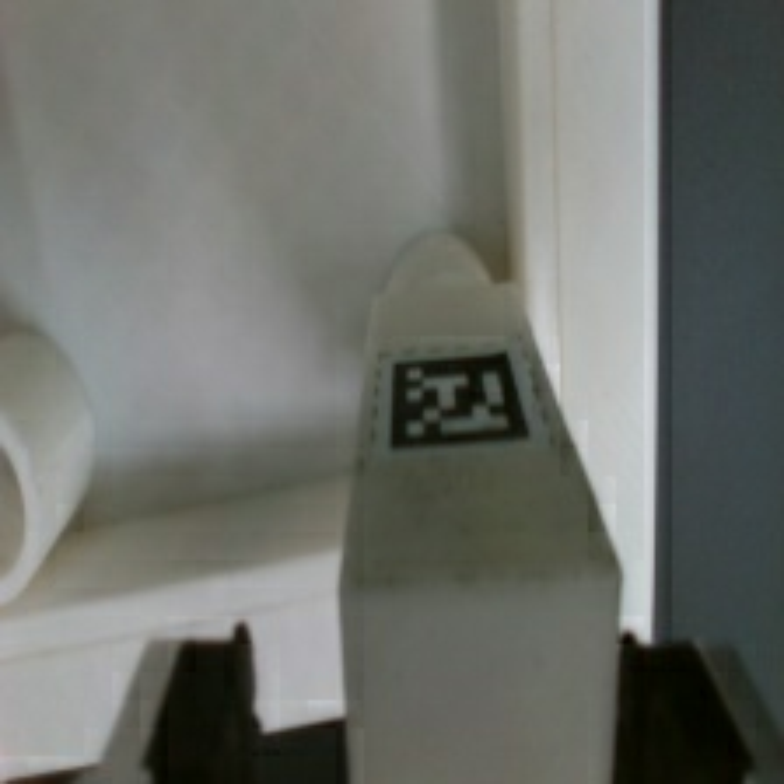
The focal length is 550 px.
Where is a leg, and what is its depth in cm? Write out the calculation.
Location: (474, 561)
Edge pixels: (351, 509), (596, 509)
Apparent size = 596 − 351 = 245 px
Actual size ≈ 3.1 cm
Depth = focal length × actual size ÷ apparent size = 550 × 3.1 ÷ 245 = 7.0 cm
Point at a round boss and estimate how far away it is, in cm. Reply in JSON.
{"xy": [29, 456], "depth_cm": 13.0}
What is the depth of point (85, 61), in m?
0.14
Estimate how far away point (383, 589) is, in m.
0.06
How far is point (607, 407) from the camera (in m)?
0.12
